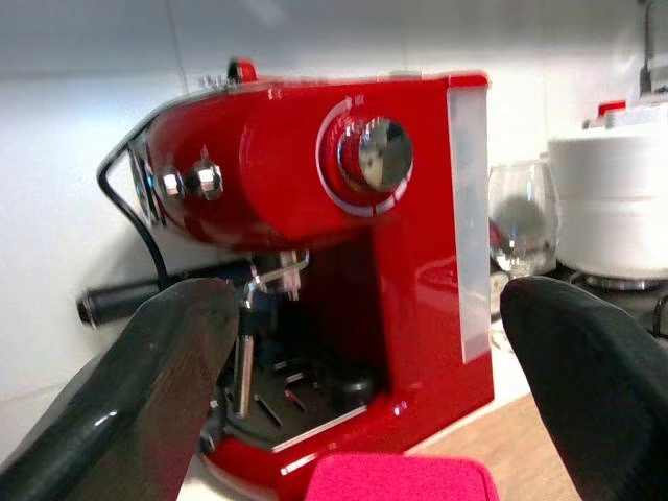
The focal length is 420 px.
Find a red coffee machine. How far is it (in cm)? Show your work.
Position in the image: (349, 185)
Edges: (308, 80), (314, 462)
Apparent size = sqrt((314 - 308)**2 + (462 - 80)**2) = 382 px
Physical size ~ 26.2 cm
Depth = focal length * physical size / apparent size = 420 * 26.2 / 382 = 28.8 cm
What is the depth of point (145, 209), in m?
0.325
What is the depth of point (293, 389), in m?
0.382
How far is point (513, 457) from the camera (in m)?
0.322
